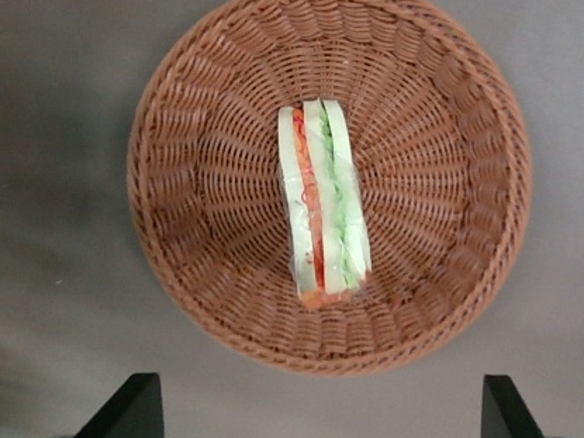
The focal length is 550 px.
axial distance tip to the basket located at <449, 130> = 27.8cm
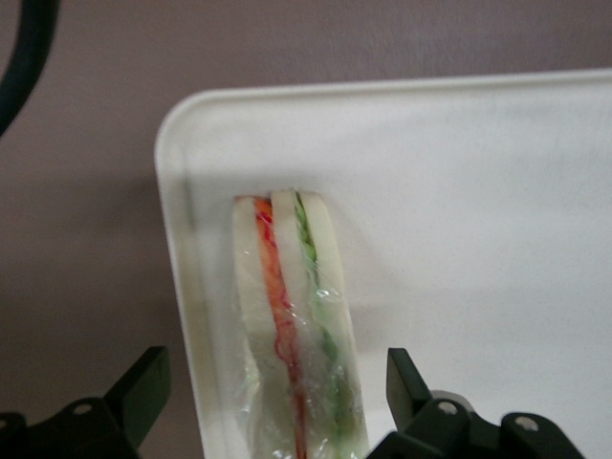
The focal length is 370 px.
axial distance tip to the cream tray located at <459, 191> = 4.8cm
